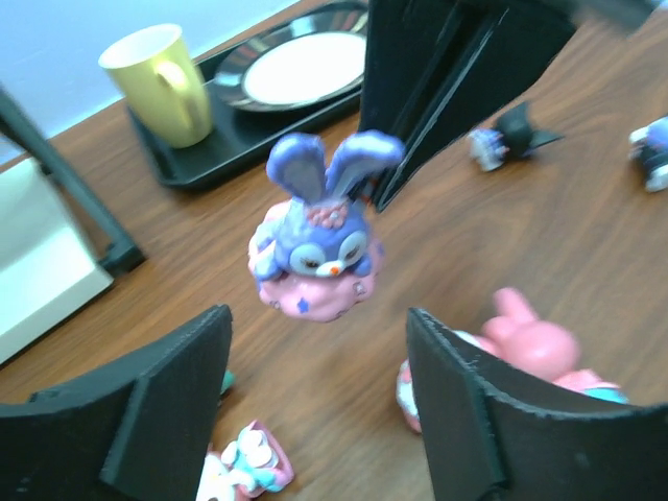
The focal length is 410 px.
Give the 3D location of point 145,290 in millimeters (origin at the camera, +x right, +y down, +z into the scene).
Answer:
(-159, 30, 330)

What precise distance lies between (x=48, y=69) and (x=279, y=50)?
0.290m

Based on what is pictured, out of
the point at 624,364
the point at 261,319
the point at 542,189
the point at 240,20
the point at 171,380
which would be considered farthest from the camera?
the point at 240,20

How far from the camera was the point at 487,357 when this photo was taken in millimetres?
100

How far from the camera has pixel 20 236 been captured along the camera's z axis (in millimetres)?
367

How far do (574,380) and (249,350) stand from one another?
193 mm

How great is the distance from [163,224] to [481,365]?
350mm

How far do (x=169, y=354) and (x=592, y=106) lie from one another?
0.402 meters

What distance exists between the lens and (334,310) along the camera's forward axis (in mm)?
160

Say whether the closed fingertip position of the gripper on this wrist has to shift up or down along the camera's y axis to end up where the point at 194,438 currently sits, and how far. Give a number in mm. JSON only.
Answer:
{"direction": "down", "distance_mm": 26}

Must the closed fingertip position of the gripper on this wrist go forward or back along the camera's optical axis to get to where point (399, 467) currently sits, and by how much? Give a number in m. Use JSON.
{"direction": "forward", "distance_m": 0.066}

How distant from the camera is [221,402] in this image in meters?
0.256

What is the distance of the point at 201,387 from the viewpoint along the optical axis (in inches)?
4.52

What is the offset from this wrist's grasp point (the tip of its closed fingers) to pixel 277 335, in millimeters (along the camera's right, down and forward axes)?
(-36, 32, 131)

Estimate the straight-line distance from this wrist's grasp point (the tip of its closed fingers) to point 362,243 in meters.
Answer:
0.032

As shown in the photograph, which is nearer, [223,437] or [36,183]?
[223,437]

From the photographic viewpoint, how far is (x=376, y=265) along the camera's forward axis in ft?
0.546

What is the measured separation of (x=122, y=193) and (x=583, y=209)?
426 mm

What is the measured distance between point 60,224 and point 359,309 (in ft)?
0.943

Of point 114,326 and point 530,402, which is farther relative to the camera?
point 114,326

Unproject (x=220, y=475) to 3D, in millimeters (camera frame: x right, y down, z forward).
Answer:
(-58, 107, 196)

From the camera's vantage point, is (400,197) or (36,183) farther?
(36,183)

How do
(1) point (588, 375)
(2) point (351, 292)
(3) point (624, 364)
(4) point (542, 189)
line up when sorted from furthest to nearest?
(4) point (542, 189)
(3) point (624, 364)
(1) point (588, 375)
(2) point (351, 292)

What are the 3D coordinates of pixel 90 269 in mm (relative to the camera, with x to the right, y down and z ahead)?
(-198, 13, 318)

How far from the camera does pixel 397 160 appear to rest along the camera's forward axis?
0.381 ft

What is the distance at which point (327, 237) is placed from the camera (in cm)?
13.8

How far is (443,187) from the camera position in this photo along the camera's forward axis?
0.334 meters
